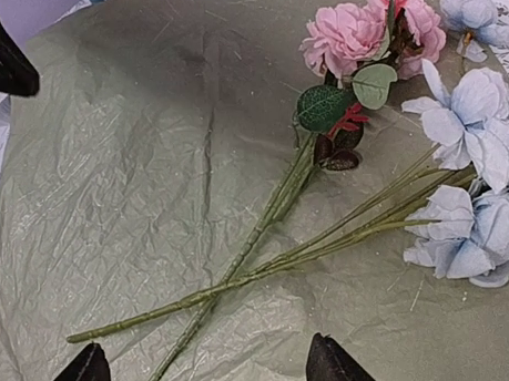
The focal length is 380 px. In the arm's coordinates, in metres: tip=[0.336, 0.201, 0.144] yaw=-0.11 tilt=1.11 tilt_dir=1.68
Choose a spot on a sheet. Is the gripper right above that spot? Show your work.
Sheet: pixel (150, 153)
Going straight down, the gripper lands at: (298, 376)
Gap right in the picture: about -0.110 m
Gap up in the picture: about 0.193 m
Picture right, in the arm's axes = (cos(yaw), sin(yaw)) = (cos(-0.11), sin(-0.11)) = (0.994, -0.110)
Picture up, in the arm's axes = (-sin(yaw), cos(yaw)) = (0.110, 0.994)
Move = gap right * picture right + gap up * picture up = -0.110 * (0.994, -0.110) + 0.193 * (0.110, 0.994) = (-0.088, 0.204) m
Target = tip + move = (0.336, 0.201) + (-0.088, 0.204) = (0.248, 0.405) m
Length of the move = sqrt((-0.088)^2 + 0.204^2) = 0.222 m
Lined up (within 0.02 m)? 0.222 >= 0.02, so no
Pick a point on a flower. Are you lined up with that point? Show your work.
Flower: pixel (347, 33)
Going straight down, the gripper lands at: (298, 376)
Gap right in the picture: about 0.076 m
Gap up in the picture: about 0.201 m
Picture right, in the arm's axes = (cos(yaw), sin(yaw)) = (cos(-0.11), sin(-0.11)) = (0.994, -0.110)
Picture up, in the arm's axes = (-sin(yaw), cos(yaw)) = (0.110, 0.994)
Move = gap right * picture right + gap up * picture up = 0.076 * (0.994, -0.110) + 0.201 * (0.110, 0.994) = (0.098, 0.191) m
Target = tip + move = (0.336, 0.201) + (0.098, 0.191) = (0.434, 0.392) m
Length of the move = sqrt(0.098^2 + 0.191^2) = 0.215 m
Lined up (within 0.02 m)? 0.215 >= 0.02, so no
